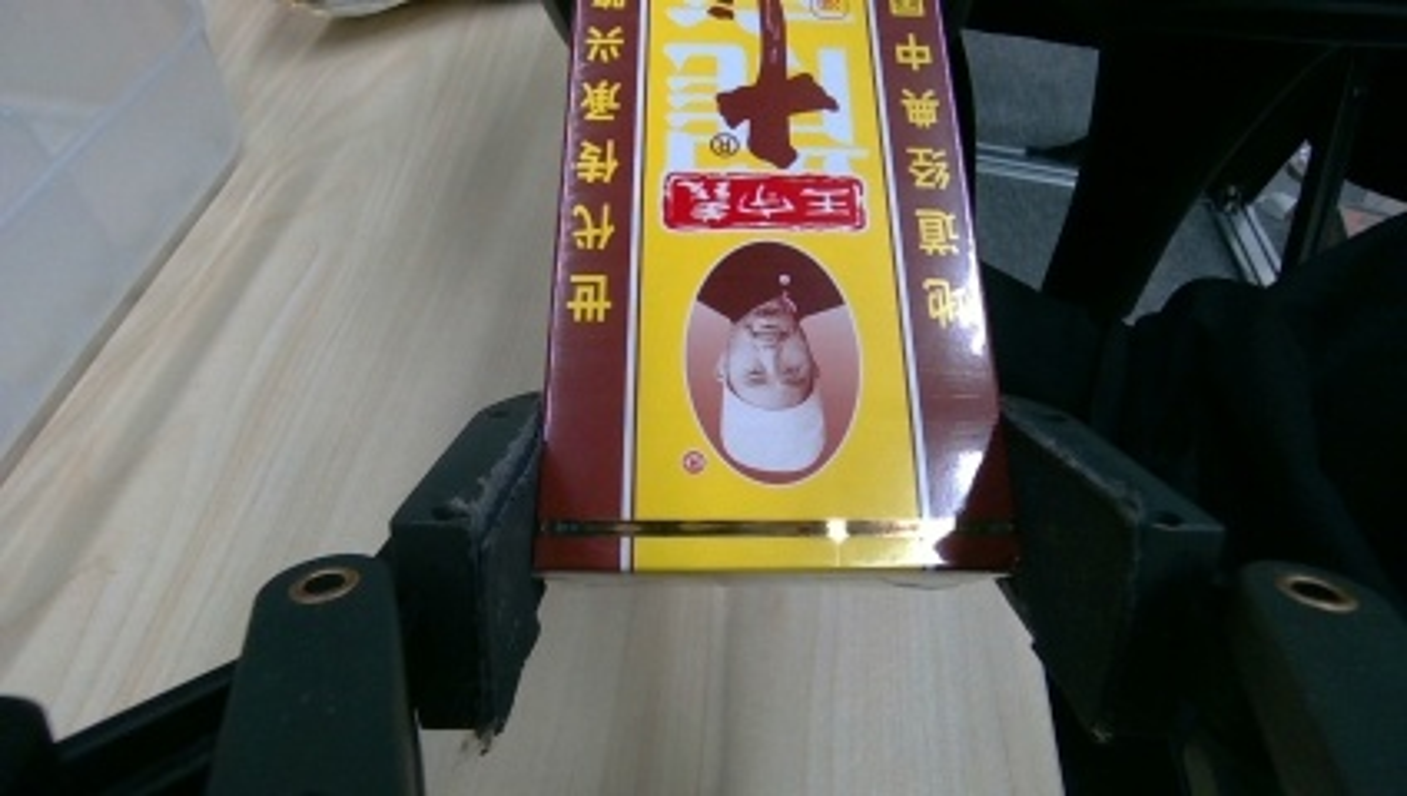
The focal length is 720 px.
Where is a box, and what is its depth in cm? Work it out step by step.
Pixel: (774, 436)
Edge pixels: (555, 286), (977, 286)
Size in pixels = 977 - 555 = 422 px
Physical size: about 5.1 cm
Distance = focal length * physical size / size in pixels = 720 * 5.1 / 422 = 8.7 cm
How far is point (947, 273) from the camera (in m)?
0.088
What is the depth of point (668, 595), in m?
0.185
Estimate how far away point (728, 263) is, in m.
0.088
